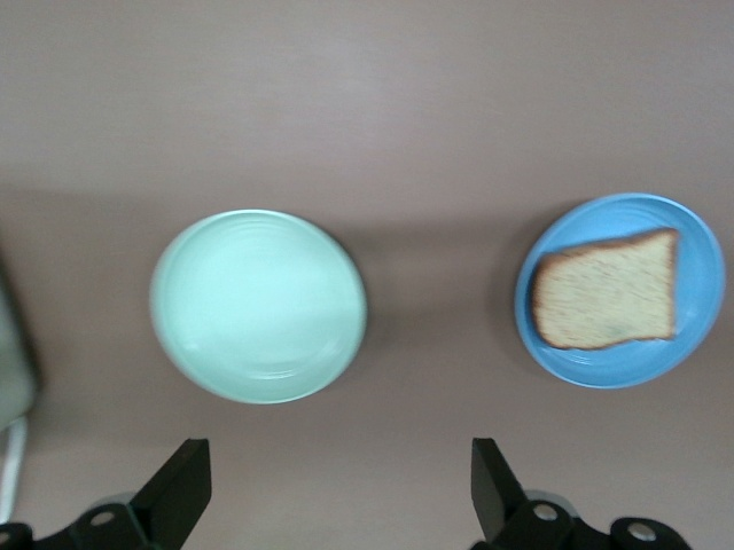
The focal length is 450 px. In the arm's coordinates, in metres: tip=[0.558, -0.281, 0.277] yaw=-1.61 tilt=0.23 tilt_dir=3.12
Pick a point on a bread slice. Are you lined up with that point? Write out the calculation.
Bread slice: at (604, 292)
Going straight down, the gripper lands at: (357, 253)
Gap right in the image ≈ 0.234 m
Gap up in the image ≈ -0.036 m
Image right, in the arm's axes = (cos(yaw), sin(yaw)) = (cos(-1.61), sin(-1.61)) = (-0.039, -0.999)
Image up, in the arm's axes = (-sin(yaw), cos(yaw)) = (0.999, -0.039)
Move = gap right * image right + gap up * image up = 0.234 * (-0.039, -0.999) + (-0.036) * (0.999, -0.039) = (-0.045, -0.232) m
Goal = tip + move = (0.558, -0.281) + (-0.045, -0.232) = (0.513, -0.513) m
Length of the move = sqrt((-0.045)^2 + (-0.232)^2) = 0.236 m
Lined up (within 0.02 m)? 0.236 >= 0.02, so no
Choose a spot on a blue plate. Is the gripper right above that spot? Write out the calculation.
Blue plate: at (615, 217)
Going straight down, the gripper lands at: (357, 253)
Gap right in the image ≈ 0.244 m
Gap up in the image ≈ 0.033 m
Image right, in the arm's axes = (cos(yaw), sin(yaw)) = (cos(-1.61), sin(-1.61)) = (-0.039, -0.999)
Image up, in the arm's axes = (-sin(yaw), cos(yaw)) = (0.999, -0.039)
Move = gap right * image right + gap up * image up = 0.244 * (-0.039, -0.999) + 0.033 * (0.999, -0.039) = (0.023, -0.245) m
Goal = tip + move = (0.558, -0.281) + (0.023, -0.245) = (0.581, -0.526) m
Length of the move = sqrt(0.023^2 + (-0.245)^2) = 0.246 m
Lined up (within 0.02 m)? 0.246 >= 0.02, so no
